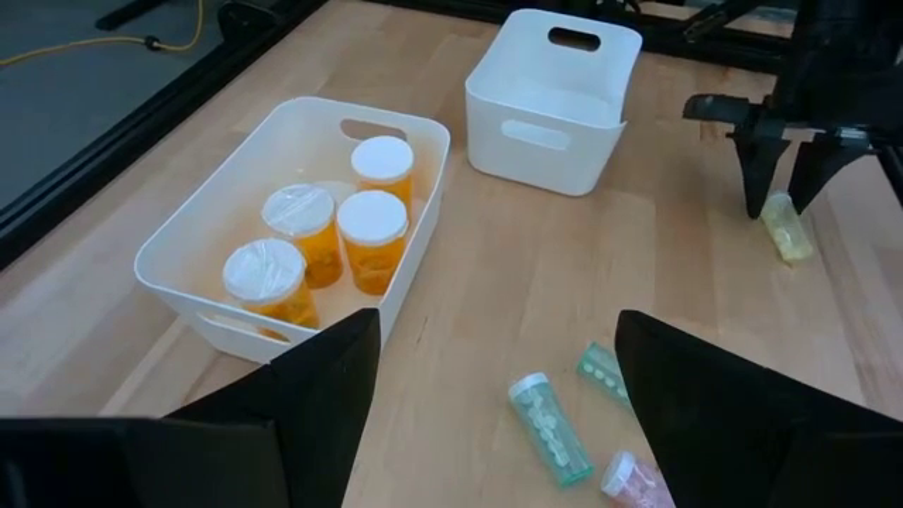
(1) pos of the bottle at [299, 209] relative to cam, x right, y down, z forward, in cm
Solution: (-10.0, -3.2, 29.4)
